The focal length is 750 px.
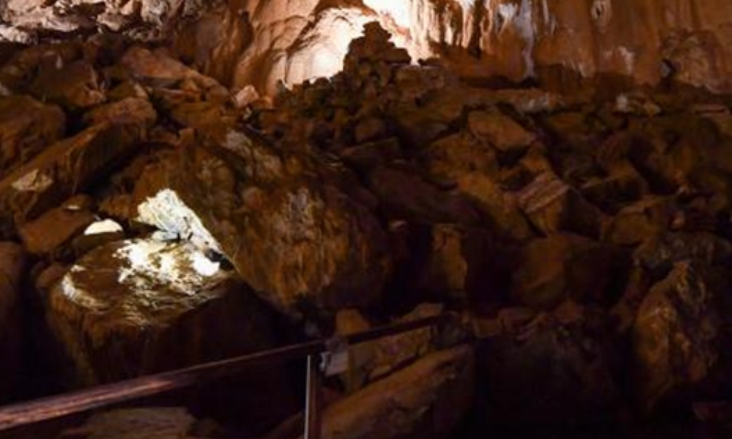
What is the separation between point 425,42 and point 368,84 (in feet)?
4.70

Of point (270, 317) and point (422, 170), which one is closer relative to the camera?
point (270, 317)

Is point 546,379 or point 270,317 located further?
point 270,317

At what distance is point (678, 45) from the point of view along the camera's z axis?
11.4 meters

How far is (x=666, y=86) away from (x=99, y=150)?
8.42 metres

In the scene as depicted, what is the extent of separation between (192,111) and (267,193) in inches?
176

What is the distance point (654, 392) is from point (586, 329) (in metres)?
0.68

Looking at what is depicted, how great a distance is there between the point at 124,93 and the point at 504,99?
579 centimetres

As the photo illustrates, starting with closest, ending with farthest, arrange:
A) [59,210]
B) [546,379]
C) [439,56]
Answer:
[546,379] → [59,210] → [439,56]

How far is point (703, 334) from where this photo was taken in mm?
6018

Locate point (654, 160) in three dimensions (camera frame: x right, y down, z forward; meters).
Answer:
(4.02, -0.84, 10.24)

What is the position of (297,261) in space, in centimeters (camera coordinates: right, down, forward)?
(-61, 36, 702)

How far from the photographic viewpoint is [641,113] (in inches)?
432

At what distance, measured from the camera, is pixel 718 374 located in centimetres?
597

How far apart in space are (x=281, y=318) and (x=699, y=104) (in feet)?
24.3

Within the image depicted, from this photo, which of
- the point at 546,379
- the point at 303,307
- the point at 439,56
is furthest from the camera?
the point at 439,56

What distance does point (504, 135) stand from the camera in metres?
10.0

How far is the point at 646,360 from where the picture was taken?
19.7ft

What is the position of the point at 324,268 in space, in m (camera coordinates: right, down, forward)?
(-0.37, 0.42, 6.93)

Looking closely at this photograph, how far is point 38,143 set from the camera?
969 cm

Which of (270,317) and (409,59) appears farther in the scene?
(409,59)

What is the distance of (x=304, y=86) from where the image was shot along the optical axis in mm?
12114

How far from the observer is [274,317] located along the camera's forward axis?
7.36 metres
